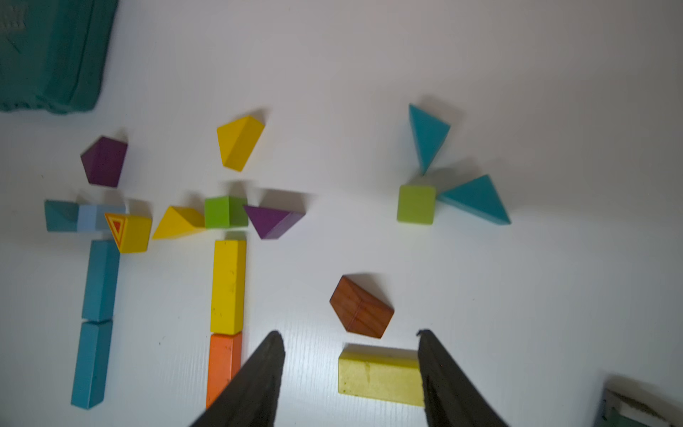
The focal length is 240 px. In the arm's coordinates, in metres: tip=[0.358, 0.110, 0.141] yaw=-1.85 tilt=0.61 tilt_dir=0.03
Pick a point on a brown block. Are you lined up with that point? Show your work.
Brown block: at (364, 315)
Going straight down, the gripper lands at: (377, 283)
Gap right in the picture ≈ -0.009 m
Gap up in the picture ≈ -0.022 m
Picture right, in the arm's axes = (cos(yaw), sin(yaw)) = (cos(-1.85), sin(-1.85)) = (-0.276, -0.961)
Picture up, in the arm's axes = (-sin(yaw), cos(yaw)) = (0.961, -0.276)
Move = gap right × picture right + gap up × picture up = -0.009 × (-0.276, -0.961) + (-0.022) × (0.961, -0.276) = (-0.019, 0.015) m
Target = tip + move = (0.358, 0.110) + (-0.019, 0.015) = (0.339, 0.125) m
Length of the move = √((-0.019)² + 0.015²) = 0.024 m
Lined up (within 0.02 m)? 0.024 ≥ 0.02, so no
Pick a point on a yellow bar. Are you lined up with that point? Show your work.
Yellow bar: at (228, 249)
Going straight down, the gripper lands at: (377, 283)
Gap right in the picture ≈ -0.155 m
Gap up in the picture ≈ 0.026 m
Picture right, in the arm's axes = (cos(yaw), sin(yaw)) = (cos(-1.85), sin(-1.85)) = (-0.276, -0.961)
Picture up, in the arm's axes = (-sin(yaw), cos(yaw)) = (0.961, -0.276)
Move = gap right × picture right + gap up × picture up = -0.155 × (-0.276, -0.961) + 0.026 × (0.961, -0.276) = (0.068, 0.142) m
Target = tip + move = (0.358, 0.110) + (0.068, 0.142) = (0.426, 0.252) m
Length of the move = √(0.068² + 0.142²) = 0.157 m
Lined up (within 0.02 m)? 0.157 ≥ 0.02, so no
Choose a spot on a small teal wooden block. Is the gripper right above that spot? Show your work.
Small teal wooden block: at (96, 332)
Going straight down, the gripper lands at: (377, 283)
Gap right in the picture ≈ -0.331 m
Gap up in the picture ≈ -0.068 m
Picture right, in the arm's axes = (cos(yaw), sin(yaw)) = (cos(-1.85), sin(-1.85)) = (-0.276, -0.961)
Picture up, in the arm's axes = (-sin(yaw), cos(yaw)) = (0.961, -0.276)
Move = gap right × picture right + gap up × picture up = -0.331 × (-0.276, -0.961) + (-0.068) × (0.961, -0.276) = (0.026, 0.337) m
Target = tip + move = (0.358, 0.110) + (0.026, 0.337) = (0.384, 0.447) m
Length of the move = √(0.026² + 0.337²) = 0.338 m
Lined up (within 0.02 m)? 0.338 ≥ 0.02, so no
